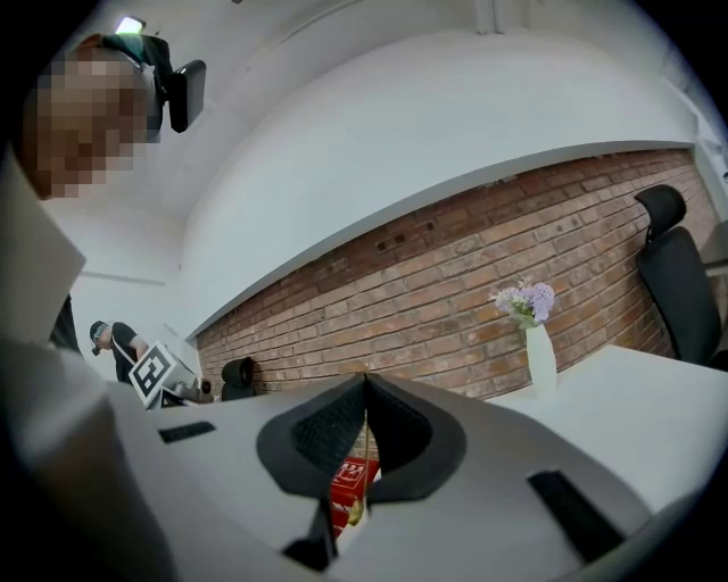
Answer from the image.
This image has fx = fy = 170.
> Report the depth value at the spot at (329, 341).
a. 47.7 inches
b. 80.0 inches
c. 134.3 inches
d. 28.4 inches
d. 28.4 inches
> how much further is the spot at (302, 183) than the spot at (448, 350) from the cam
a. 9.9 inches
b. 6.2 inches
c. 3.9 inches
b. 6.2 inches
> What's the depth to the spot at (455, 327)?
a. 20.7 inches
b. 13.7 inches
a. 20.7 inches
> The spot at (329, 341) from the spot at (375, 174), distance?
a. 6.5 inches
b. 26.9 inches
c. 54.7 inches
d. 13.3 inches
b. 26.9 inches
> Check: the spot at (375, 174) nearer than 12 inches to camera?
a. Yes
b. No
b. No
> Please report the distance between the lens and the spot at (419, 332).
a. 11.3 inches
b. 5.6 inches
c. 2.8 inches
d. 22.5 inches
d. 22.5 inches
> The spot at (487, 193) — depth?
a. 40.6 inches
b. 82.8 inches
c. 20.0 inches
c. 20.0 inches
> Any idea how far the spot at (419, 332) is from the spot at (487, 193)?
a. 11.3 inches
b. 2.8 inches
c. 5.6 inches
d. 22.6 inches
d. 22.6 inches
